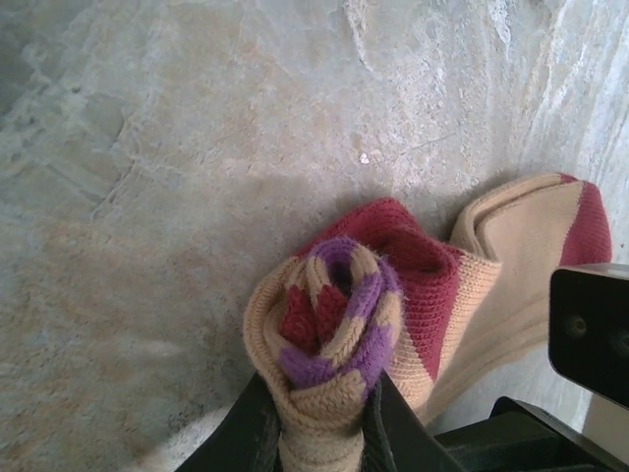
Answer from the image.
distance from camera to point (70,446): 2.9 inches.
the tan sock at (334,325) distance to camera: 3.2 inches.
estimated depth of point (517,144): 6.6 inches.
